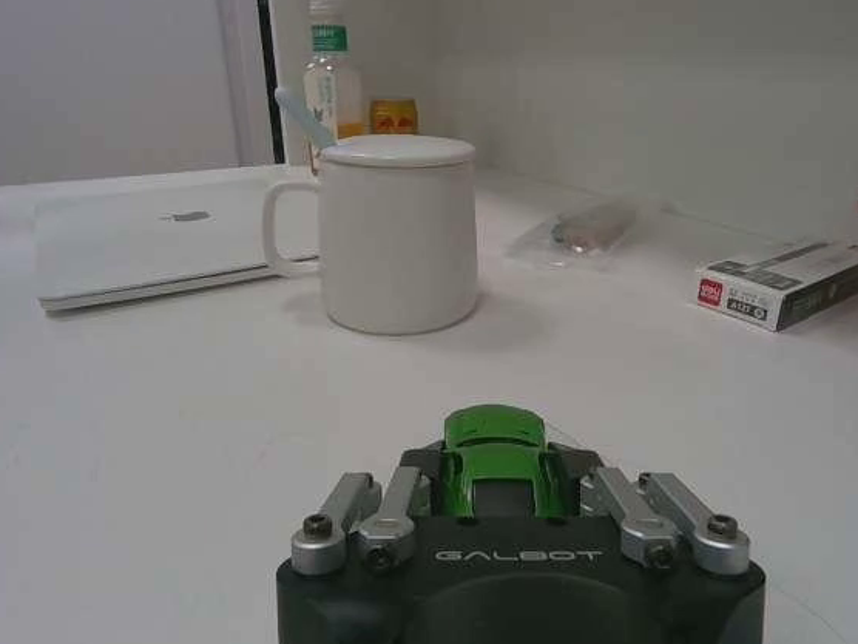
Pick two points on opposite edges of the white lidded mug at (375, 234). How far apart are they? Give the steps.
Physical size ≈ 11.8 cm
Opposite edges: (262, 237), (474, 232)
Size in the image = sqrt((474 - 262)^2 + (237 - 232)^2) = 212 px
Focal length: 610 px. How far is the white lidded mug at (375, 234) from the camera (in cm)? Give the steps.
Depth = focal length * physical size / size in the image = 610 * 11.8 / 212 = 34.0 cm
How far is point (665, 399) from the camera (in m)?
0.275
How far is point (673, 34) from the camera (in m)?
0.557
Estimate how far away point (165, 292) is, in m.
0.383
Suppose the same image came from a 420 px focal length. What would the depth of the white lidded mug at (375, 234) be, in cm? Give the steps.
Depth = focal length * physical size / size in the image = 420 * 11.8 / 212 = 23.4 cm
